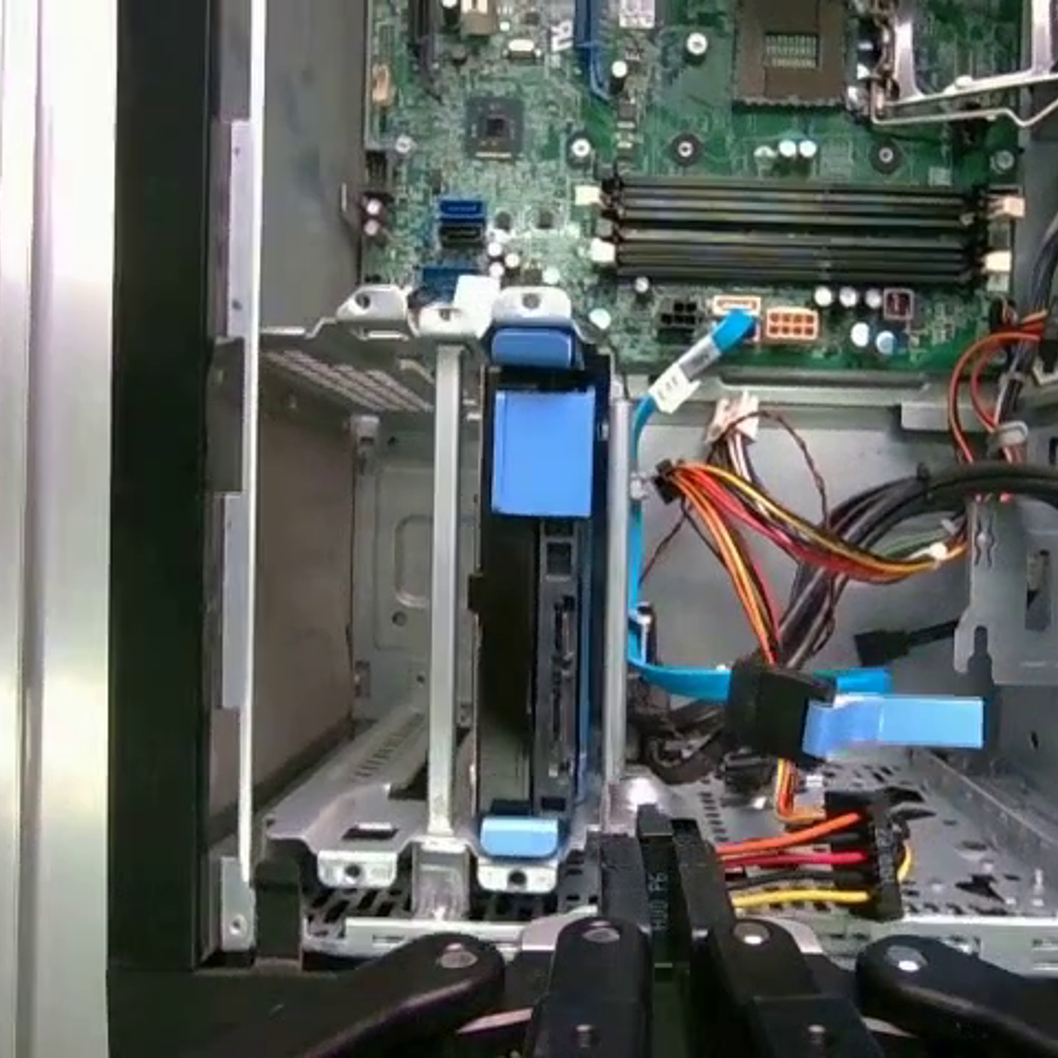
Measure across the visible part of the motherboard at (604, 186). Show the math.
True size ≈ 24.0 cm
Edge pixels: (364, 186), (1015, 186)
Apparent size = 1015 - 364 = 651 px
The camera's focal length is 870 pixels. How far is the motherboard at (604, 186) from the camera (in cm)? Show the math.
Depth = focal length × true size / apparent size = 870 × 24.0 / 651 = 32.1 cm
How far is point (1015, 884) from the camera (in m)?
0.227
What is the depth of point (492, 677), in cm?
19.5
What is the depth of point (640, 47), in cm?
32.9
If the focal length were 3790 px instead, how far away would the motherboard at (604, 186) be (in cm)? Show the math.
Depth = focal length × true size / apparent size = 3790 × 24.0 / 651 = 139.7 cm
